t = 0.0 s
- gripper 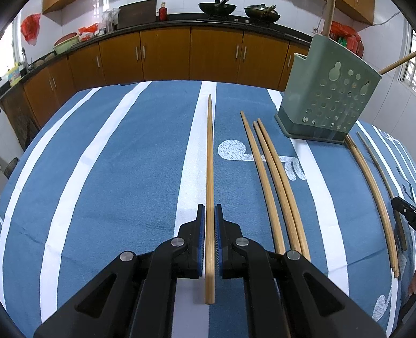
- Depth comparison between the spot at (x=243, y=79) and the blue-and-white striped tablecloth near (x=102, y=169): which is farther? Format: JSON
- {"answer": "spot at (x=243, y=79)"}
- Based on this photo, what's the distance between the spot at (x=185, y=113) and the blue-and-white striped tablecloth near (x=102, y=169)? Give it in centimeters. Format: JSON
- {"answer_cm": 13}
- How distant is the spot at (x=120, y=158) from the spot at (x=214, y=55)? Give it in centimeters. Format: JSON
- {"answer_cm": 121}
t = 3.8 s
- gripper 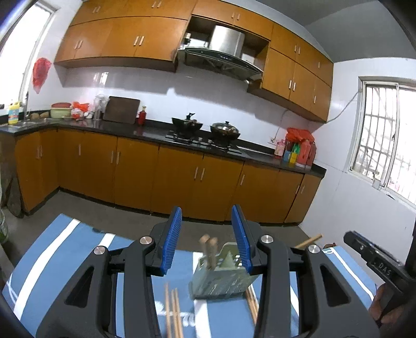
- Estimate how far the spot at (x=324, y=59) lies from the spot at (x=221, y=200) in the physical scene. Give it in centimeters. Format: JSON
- {"answer_cm": 235}
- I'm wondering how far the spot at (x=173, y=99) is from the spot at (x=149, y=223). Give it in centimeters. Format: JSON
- {"answer_cm": 134}
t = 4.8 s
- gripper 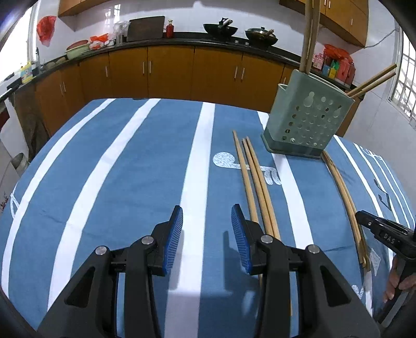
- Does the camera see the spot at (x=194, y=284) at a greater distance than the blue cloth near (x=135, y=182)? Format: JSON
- {"answer": false}
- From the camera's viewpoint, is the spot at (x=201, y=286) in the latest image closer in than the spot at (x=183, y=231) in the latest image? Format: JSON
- {"answer": true}
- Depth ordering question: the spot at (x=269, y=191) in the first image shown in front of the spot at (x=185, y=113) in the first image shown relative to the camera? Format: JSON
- {"answer": true}
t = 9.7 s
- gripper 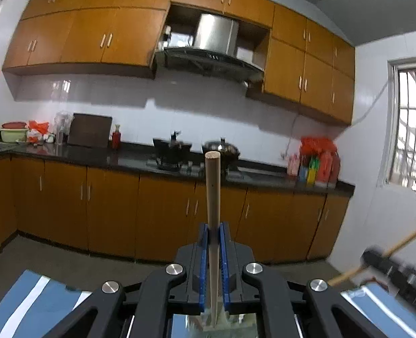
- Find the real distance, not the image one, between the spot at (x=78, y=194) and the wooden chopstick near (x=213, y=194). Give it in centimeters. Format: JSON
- {"answer_cm": 147}
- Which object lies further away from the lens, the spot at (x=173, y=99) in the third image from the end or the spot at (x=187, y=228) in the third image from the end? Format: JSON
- {"answer": "spot at (x=173, y=99) in the third image from the end"}
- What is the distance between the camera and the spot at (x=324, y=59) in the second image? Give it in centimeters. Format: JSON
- {"answer_cm": 138}
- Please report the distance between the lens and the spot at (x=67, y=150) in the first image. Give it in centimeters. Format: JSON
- {"answer_cm": 16}
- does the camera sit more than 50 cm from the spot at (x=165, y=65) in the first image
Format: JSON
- {"answer": true}
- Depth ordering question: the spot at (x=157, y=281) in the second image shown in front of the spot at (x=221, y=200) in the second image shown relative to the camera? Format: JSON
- {"answer": true}
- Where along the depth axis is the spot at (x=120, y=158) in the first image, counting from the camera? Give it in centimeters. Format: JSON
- {"answer_cm": 16}
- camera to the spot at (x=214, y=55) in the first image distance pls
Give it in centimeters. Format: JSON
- {"answer_cm": 103}
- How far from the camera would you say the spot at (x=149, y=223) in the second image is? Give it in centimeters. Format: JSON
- {"answer_cm": 137}
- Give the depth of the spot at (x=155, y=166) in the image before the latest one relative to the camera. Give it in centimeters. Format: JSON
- {"answer_cm": 20}
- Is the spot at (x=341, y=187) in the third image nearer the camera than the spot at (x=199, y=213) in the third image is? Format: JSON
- {"answer": false}
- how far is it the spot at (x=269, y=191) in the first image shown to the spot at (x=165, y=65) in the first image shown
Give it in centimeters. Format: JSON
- {"answer_cm": 130}
